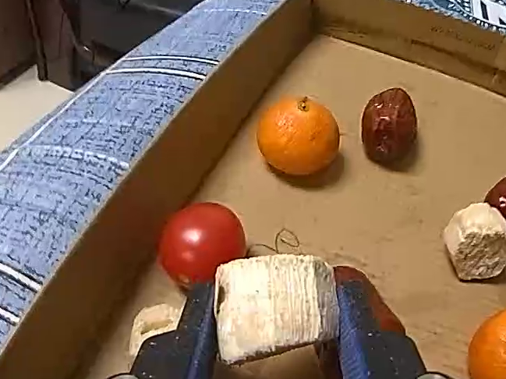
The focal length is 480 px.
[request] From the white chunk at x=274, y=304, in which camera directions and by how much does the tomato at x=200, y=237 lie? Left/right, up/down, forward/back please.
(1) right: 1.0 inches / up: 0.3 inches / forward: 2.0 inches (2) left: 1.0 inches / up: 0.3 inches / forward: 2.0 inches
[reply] 2
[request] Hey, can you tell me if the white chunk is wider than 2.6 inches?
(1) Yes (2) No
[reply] 2
